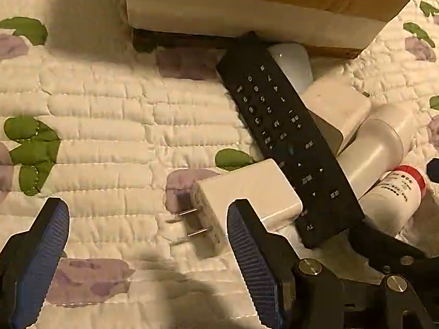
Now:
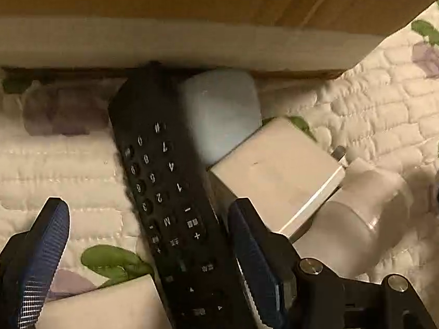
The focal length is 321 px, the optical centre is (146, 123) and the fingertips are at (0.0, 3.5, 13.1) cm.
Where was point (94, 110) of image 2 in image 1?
[206, 67]
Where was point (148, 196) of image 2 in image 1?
[259, 112]
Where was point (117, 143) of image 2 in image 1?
[227, 86]
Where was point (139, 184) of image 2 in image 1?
[251, 107]
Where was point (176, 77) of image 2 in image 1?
[264, 44]
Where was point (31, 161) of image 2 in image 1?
[174, 91]
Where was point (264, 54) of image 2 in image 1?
[315, 33]
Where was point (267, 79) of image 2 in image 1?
[313, 55]
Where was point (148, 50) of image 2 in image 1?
[249, 22]
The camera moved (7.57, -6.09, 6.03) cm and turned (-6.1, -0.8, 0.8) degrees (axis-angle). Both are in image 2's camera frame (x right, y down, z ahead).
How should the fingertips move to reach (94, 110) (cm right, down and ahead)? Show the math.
Match in image 1: (206, 67)
Lens distortion: small
With the camera's turn undone = (206, 67) rotated by (6.1, 0.8, -0.8) degrees = (211, 30)
Disparity in x = 211 − 94 = 117 px
Pixels from centre = 211 − 146 = 65 px
Depth = (focal length × move right − pixels from centre × move ahead) / disparity = (321 × 7.57 − 65 × 6.03) / 117 = (2429.97 − 391.95) / 117 = 2038.02 / 117 = 17.4 cm
Right of the camera = (x − centre x) × depth / focal length = (94 − 146) × 17.4 / 321 = -2.8 cm
Down from the camera = (y − centre y) × depth / focal length = (110 − 123) × 17.4 / 321 = -0.7 cm
Offset = (right, down, depth) − fingertips = (-2.8, -0.7, 17.4) − (0.0, 3.5, 13.1) = (-2.8, -4.2, 4.3) cm
Would the fingertips close on that exact spot? no
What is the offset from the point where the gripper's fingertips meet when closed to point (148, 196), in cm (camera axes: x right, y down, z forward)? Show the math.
Match in image 1: (259, 112)
Lens distortion: small
With the camera's turn undone = (259, 112) rotated by (6.1, 0.8, -0.8) degrees = (265, 76)
Disparity in y = 76 − 196 = -120 px
Pixels from centre = 76 − 123 = -47 px
Depth = (focal length × move down − pixels from centre × move ahead) / disparity = (321 × (-6.09) − (-47) × 6.03) / (-120) = (-1954.89 − (-283.41)) / (-120) = -1671.48 / (-120) = 13.9 cm
Right of the camera = (x − centre x) × depth / focal length = (148 − 146) × 13.9 / 321 = 0.1 cm
Down from the camera = (y − centre y) × depth / focal length = (196 − 123) × 13.9 / 321 = 3.2 cm
Offset = (right, down, depth) − fingertips = (0.1, 3.2, 13.9) − (0.0, 3.5, 13.1) = (0.1, -0.3, 0.8) cm
Would the fingertips close on that exact spot? maybe
